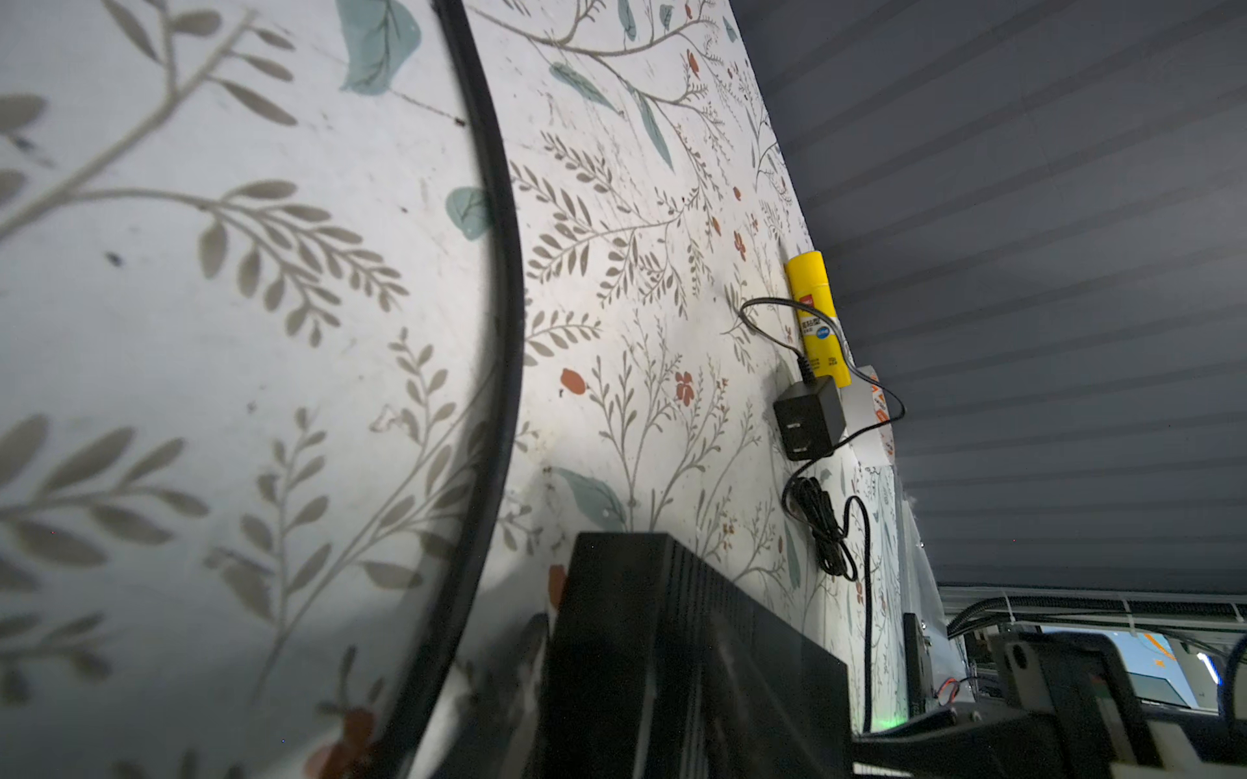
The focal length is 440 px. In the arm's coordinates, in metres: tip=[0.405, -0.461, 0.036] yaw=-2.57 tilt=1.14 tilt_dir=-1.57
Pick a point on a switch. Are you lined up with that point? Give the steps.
Switch: at (675, 647)
Going straight down, the gripper lands at: (619, 642)
Gap right in the picture: about 0.004 m
Gap up in the picture: about 0.000 m
Picture right, in the arm's axes = (cos(yaw), sin(yaw)) = (cos(-2.57), sin(-2.57)) = (-0.841, -0.541)
Picture up, in the arm's axes = (-sin(yaw), cos(yaw)) = (0.541, -0.841)
Move = gap right * picture right + gap up * picture up = 0.004 * (-0.841, -0.541) + 0.000 * (0.541, -0.841) = (-0.003, -0.002) m
Target = tip + move = (0.405, -0.461) + (-0.003, -0.002) = (0.402, -0.463) m
Distance to move = sqrt((-0.003)^2 + (-0.002)^2) = 0.004 m
Lined up (within 0.02 m)? 0.004 < 0.02, so yes
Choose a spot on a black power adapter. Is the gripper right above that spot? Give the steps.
Black power adapter: at (808, 417)
Going straight down, the gripper lands at: (619, 642)
Gap right in the picture: about 0.163 m
Gap up in the picture: about 0.093 m
Picture right, in the arm's axes = (cos(yaw), sin(yaw)) = (cos(-2.57), sin(-2.57)) = (-0.841, -0.541)
Picture up, in the arm's axes = (-sin(yaw), cos(yaw)) = (0.541, -0.841)
Move = gap right * picture right + gap up * picture up = 0.163 * (-0.841, -0.541) + 0.093 * (0.541, -0.841) = (-0.087, -0.166) m
Target = tip + move = (0.405, -0.461) + (-0.087, -0.166) = (0.318, -0.627) m
Distance to move = sqrt((-0.087)^2 + (-0.166)^2) = 0.187 m
Lined up (within 0.02 m)? 0.187 >= 0.02, so no
